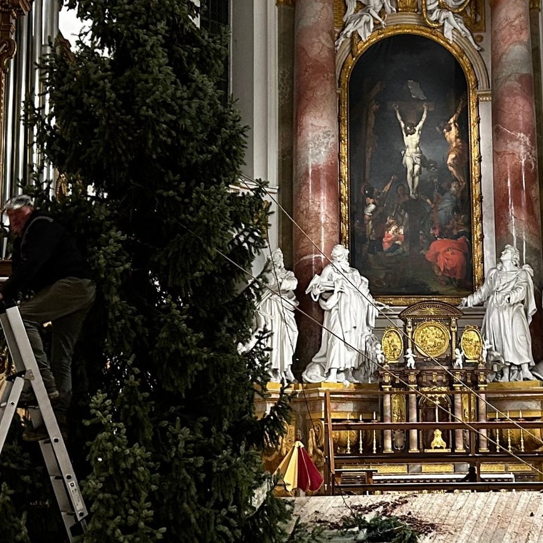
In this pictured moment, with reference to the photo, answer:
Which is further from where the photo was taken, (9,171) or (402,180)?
(402,180)

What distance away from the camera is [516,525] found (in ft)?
25.8

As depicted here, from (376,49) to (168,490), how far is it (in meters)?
17.6

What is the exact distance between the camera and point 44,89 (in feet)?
18.2

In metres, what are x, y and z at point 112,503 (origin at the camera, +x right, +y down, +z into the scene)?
(-0.62, 0.90, 4.58)

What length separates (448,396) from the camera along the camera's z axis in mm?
17104

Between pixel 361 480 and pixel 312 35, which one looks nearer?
pixel 361 480

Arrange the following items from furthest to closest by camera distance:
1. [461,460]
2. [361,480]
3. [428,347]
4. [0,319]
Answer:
1. [428,347]
2. [361,480]
3. [461,460]
4. [0,319]

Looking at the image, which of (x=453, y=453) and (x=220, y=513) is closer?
(x=220, y=513)

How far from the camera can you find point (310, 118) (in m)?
20.1

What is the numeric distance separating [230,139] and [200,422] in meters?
1.32

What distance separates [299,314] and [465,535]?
11.9m

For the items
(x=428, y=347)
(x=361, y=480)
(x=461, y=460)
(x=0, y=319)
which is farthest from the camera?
(x=428, y=347)

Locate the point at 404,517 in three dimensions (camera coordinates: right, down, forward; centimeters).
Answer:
(89, 165, 796)

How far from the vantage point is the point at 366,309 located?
61.8 feet

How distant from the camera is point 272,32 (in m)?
21.2

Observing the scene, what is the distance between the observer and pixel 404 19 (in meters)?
21.6

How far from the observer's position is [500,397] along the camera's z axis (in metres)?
18.3

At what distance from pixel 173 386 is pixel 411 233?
52.5 feet

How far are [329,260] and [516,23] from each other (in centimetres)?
606

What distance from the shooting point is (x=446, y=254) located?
20696 millimetres

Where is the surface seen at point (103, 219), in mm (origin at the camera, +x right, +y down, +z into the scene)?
(-736, -227, 5114)

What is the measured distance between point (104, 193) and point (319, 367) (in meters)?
13.3
